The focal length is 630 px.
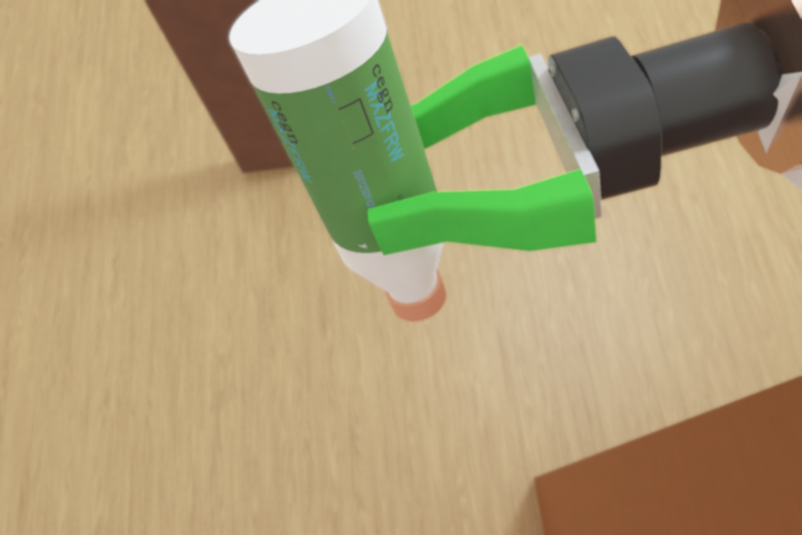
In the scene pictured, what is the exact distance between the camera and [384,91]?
0.224m

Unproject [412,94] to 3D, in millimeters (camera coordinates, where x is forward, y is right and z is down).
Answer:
(1585, 28, -434)

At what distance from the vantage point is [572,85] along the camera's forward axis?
0.241 m

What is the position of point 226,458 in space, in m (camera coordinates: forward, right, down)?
(1.285, -0.355, 0.389)

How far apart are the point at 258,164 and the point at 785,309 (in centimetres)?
121.1

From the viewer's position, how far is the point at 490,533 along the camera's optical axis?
120.7cm

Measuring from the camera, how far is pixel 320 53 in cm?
20.3

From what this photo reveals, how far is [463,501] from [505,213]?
3.656 ft

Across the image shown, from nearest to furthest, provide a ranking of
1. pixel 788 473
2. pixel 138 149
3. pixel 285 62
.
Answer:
pixel 285 62 < pixel 788 473 < pixel 138 149

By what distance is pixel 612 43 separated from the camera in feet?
0.827

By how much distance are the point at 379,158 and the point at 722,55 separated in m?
0.134

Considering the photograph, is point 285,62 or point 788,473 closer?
point 285,62

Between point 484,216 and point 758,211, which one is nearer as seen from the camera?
point 484,216

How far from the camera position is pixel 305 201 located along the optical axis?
4.890 feet

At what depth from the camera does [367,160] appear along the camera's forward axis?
23.5cm

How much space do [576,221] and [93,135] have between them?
1635 millimetres

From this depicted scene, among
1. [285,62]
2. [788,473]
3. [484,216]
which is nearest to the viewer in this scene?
[285,62]

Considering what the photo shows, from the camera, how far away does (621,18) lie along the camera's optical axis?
1636mm

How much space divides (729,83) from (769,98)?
0.65 inches

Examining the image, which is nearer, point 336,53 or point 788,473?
point 336,53

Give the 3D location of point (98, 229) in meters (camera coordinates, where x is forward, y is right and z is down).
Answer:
(1.493, -0.718, -0.090)

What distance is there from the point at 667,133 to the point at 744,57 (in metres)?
0.037

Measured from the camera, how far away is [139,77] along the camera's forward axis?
5.418 feet
